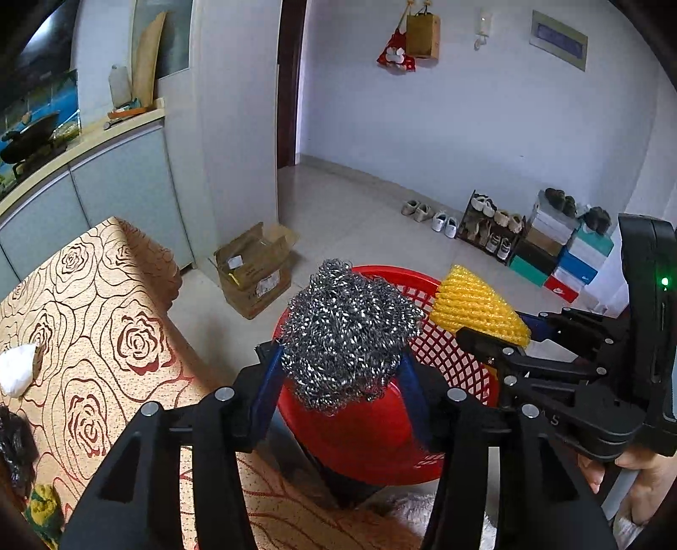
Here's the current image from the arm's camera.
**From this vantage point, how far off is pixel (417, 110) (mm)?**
1395mm

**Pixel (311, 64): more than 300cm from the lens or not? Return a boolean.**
false

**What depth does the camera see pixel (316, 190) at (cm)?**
181.0cm

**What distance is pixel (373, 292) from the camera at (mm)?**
121mm

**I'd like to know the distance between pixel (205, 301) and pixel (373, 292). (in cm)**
109.6cm

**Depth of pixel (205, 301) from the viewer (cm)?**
103.8cm

